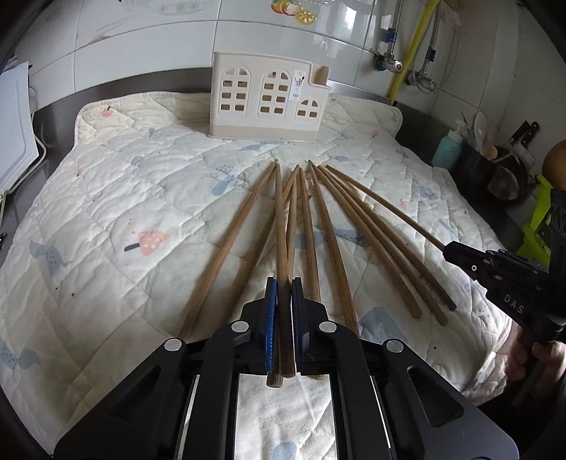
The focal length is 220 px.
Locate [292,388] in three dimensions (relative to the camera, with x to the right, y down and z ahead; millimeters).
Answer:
(4, 89, 98)

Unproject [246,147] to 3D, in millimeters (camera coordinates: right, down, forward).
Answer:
(-58, -119, 301)

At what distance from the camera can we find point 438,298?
0.518 ft

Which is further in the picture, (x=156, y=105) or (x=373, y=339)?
(x=156, y=105)

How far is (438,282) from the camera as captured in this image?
6.75 inches

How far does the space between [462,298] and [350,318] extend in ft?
0.459

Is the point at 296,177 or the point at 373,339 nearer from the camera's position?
the point at 373,339

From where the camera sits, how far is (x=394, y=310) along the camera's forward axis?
145mm

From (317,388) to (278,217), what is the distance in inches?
5.37

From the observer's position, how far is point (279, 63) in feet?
0.818

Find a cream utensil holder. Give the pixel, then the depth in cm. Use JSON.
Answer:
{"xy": [269, 99], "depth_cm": 28.9}

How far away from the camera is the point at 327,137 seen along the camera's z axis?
0.403 metres

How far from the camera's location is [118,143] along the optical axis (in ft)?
0.892

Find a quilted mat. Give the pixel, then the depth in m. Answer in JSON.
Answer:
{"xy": [123, 198], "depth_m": 0.181}

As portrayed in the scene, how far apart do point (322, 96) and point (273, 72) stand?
94 mm

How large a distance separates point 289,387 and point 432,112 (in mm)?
786

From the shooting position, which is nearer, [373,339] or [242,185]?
[373,339]

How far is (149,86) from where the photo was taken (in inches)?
11.49

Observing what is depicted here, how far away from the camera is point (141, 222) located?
6.44 inches
